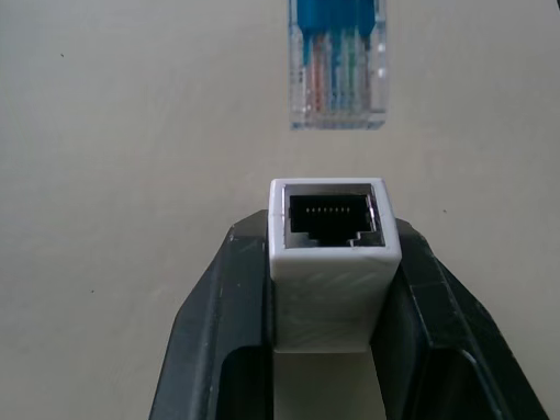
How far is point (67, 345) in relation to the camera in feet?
0.287

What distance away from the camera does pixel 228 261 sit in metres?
0.073

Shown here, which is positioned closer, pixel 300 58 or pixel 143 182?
pixel 300 58

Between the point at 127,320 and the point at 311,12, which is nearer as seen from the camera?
the point at 311,12

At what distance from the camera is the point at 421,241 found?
0.077 meters

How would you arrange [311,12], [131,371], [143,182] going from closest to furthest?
1. [311,12]
2. [131,371]
3. [143,182]

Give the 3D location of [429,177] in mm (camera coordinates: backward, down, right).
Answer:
(-114, -9, 39)

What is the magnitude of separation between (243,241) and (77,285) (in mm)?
42

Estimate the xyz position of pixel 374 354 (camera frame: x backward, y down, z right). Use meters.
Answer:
(-0.080, 0.027, 0.017)

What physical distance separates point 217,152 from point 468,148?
0.226 ft

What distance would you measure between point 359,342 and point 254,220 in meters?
0.031

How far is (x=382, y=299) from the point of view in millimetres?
74

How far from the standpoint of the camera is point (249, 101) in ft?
0.406

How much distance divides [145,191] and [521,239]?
9.3cm

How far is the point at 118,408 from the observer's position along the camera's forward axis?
0.269ft

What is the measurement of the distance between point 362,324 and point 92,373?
0.053m

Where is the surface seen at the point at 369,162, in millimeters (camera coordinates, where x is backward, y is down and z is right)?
(-115, -13, 24)

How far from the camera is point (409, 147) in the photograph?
118mm

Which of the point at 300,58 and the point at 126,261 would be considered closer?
the point at 300,58

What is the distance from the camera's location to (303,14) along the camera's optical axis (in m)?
0.062

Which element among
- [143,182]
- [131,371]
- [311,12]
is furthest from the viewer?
[143,182]

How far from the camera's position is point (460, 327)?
0.206 ft

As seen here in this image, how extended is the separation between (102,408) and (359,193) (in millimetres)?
63
